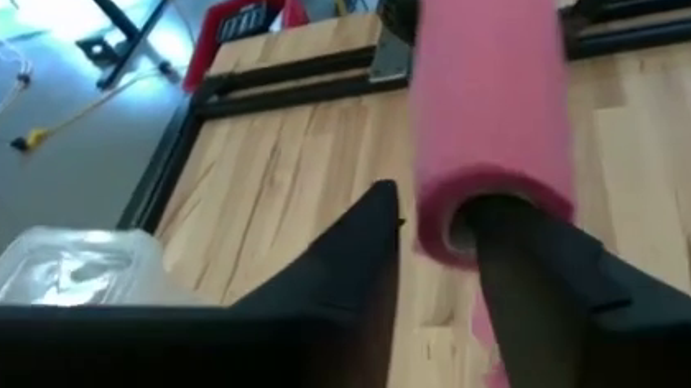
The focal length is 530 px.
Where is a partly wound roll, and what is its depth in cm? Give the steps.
Position in the image: (489, 87)
Endpoints: (410, 94), (566, 85)
Apparent span = √((566 − 410)² + (94 − 85)²) = 156 px
True span ≈ 3.3 cm
Distance from the camera = focal length × true span / apparent span = 530 × 3.3 / 156 = 11.2 cm
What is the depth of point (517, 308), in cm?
7.9
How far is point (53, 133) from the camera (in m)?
2.694
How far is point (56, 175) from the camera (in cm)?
244.1
